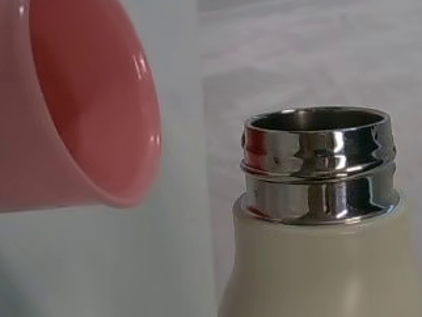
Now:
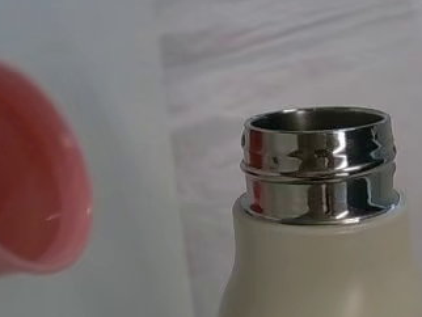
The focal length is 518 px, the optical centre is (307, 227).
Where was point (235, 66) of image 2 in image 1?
[269, 15]
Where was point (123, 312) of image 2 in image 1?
[151, 260]
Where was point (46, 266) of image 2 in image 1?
[122, 197]
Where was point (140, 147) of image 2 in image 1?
[172, 90]
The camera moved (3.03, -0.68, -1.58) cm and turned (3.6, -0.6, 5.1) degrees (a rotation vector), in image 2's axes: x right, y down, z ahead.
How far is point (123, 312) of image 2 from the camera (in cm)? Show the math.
Match in image 1: (151, 260)
Lens distortion: small
Without the rotation = (151, 260) rotated by (-3.6, 0.6, -5.1) degrees = (161, 306)
Shift in x = 161 - 123 = 38 px
Pixels from centre = 161 - 307 = -146 px
Depth = (focal length · move right - pixels from centre · move ahead) / shift = (518 · 3.03 - (-146) · (-1.58)) / 38 = (1569.54 - 230.68) / 38 = 1338.86 / 38 = 35.2 cm
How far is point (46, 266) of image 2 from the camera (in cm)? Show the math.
Match in image 1: (122, 197)
Lens distortion: small
Without the rotation = (122, 197) rotated by (-3.6, 0.6, -5.1) degrees = (128, 246)
Shift in x = 128 - 46 = 82 px
Pixels from centre = 128 - 307 = -179 px
Depth = (focal length · move right - pixels from centre · move ahead) / shift = (518 · 3.03 - (-179) · (-1.58)) / 82 = (1569.54 - 282.82) / 82 = 1286.72 / 82 = 15.7 cm
